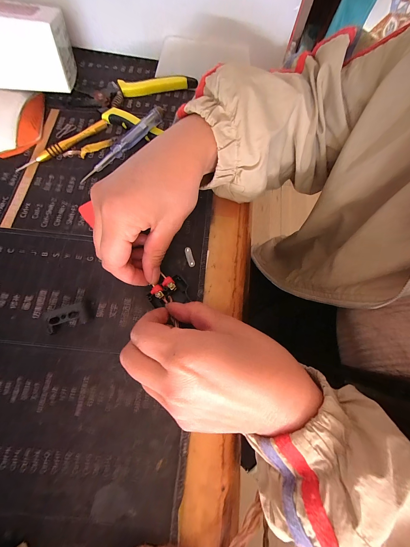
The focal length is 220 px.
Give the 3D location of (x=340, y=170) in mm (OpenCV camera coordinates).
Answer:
(140, -107, 227)

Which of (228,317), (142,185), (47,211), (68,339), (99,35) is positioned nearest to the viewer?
(142,185)

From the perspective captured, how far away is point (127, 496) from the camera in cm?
16.7

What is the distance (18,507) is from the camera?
0.537 feet

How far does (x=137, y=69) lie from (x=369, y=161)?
32.8 cm

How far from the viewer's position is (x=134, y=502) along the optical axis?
0.166 meters

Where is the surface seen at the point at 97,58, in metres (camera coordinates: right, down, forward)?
(-0.150, -0.300, 0.306)

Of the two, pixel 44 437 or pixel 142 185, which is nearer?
pixel 142 185

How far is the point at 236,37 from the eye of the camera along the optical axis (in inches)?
10.65

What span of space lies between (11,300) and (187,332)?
7.30 inches

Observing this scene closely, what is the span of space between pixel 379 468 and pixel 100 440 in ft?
0.623

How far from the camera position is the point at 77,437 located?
17.7cm

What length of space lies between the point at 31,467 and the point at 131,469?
7.6cm

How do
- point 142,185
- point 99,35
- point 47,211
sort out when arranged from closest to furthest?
point 142,185, point 47,211, point 99,35

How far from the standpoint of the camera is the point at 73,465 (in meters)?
0.172

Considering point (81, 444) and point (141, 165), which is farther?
point (81, 444)

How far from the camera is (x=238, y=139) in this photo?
179 mm

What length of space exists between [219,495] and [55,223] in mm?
293

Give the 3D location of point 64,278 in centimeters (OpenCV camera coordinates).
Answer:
(-13.7, 0.5, 21.5)

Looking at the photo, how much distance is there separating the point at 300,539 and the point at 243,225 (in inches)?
9.67

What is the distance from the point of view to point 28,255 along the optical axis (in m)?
0.221

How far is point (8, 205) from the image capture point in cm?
23.6
